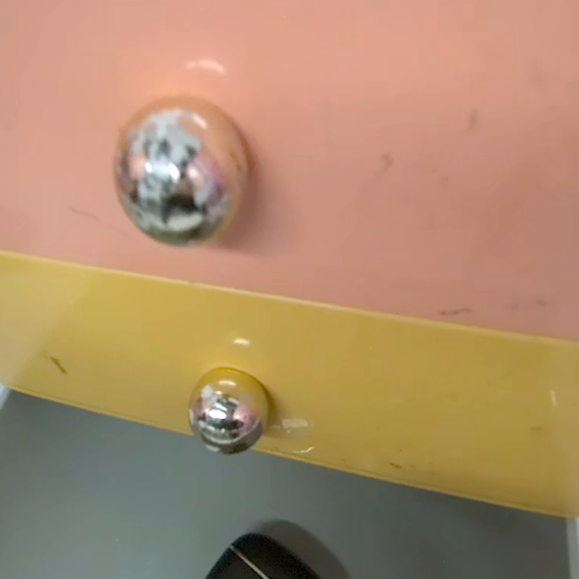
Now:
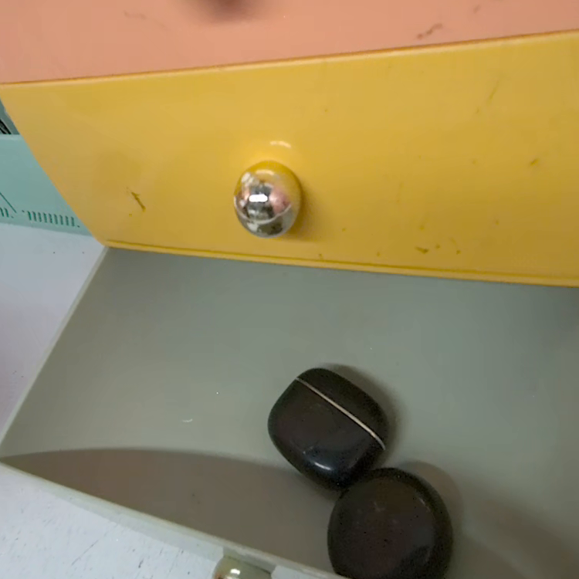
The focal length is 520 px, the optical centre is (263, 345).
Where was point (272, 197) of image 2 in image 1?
[236, 414]
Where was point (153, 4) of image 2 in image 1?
[112, 210]
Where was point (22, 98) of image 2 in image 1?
out of view
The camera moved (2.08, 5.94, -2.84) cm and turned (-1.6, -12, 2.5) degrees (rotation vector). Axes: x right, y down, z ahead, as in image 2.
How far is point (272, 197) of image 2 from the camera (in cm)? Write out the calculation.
Same point in image 1: (236, 414)
Lens distortion: small, but non-square pixels can throw off triangulation
Depth ≈ 17.2 cm
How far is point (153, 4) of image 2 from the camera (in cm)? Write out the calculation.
Same point in image 1: (112, 210)
Lens distortion: small, but non-square pixels can throw off triangulation
Depth ≈ 14.6 cm
